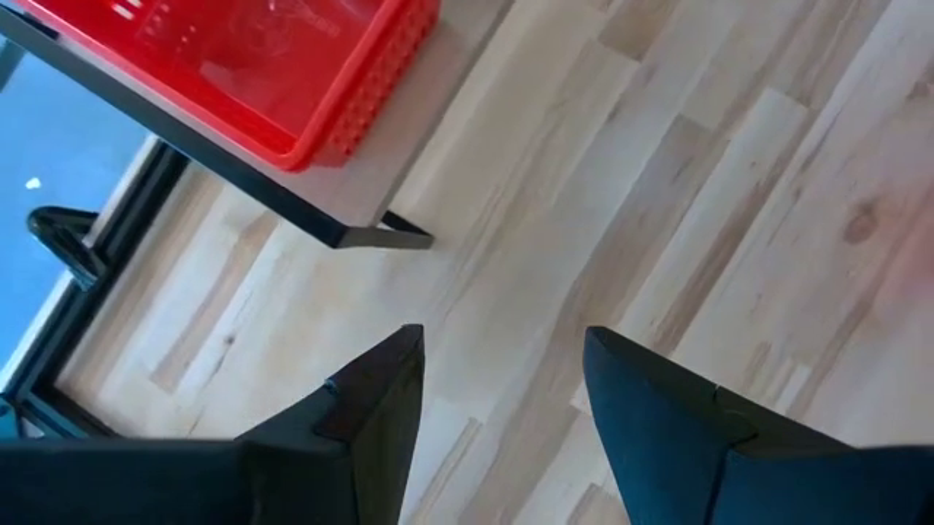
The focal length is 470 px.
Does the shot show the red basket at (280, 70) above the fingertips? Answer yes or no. Yes
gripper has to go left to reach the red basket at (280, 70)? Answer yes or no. Yes
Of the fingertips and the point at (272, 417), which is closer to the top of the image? The fingertips
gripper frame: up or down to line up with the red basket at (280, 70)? Up
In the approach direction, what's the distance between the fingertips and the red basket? 153 mm
